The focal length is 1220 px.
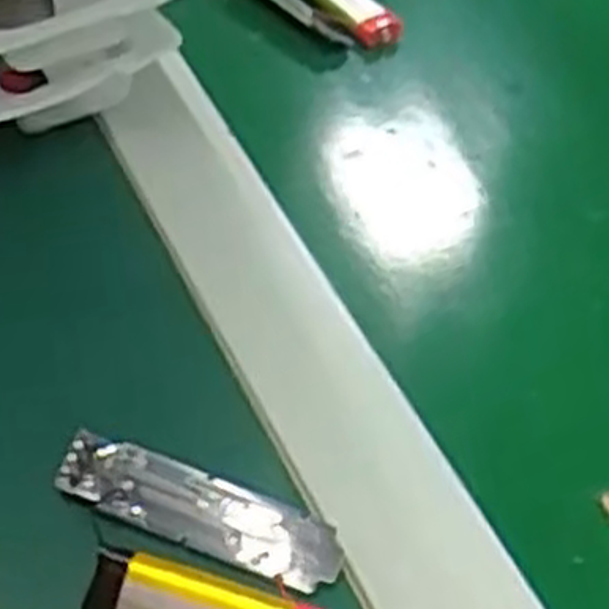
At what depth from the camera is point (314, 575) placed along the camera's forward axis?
0.284 m

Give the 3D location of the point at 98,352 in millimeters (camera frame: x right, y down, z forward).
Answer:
(-85, 20, 498)

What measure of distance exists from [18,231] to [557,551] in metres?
0.911

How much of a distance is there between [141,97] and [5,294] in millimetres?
104

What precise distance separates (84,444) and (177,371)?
8.80 inches

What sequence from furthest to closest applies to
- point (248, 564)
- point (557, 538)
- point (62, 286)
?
point (557, 538) → point (62, 286) → point (248, 564)

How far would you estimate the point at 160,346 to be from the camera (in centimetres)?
50.6

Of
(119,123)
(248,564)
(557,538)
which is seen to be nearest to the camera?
(248,564)

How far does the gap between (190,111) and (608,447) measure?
2.867 ft

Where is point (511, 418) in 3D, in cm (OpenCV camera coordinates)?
(20.9, 11.6, 123.6)

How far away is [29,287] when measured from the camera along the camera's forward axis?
458 mm

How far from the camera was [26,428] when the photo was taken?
1.671 ft

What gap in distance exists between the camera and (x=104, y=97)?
0.394 metres

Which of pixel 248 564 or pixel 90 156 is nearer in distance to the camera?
pixel 248 564

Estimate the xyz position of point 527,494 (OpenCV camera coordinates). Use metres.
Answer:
(0.227, 0.194, 1.238)

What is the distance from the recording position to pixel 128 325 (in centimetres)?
49.1

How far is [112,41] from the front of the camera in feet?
1.231

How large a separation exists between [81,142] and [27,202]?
3.2cm

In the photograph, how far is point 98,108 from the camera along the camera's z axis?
15.66 inches

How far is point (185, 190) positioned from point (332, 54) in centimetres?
8.9

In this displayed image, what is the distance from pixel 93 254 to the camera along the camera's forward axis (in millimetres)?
455

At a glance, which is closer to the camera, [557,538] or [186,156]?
[186,156]
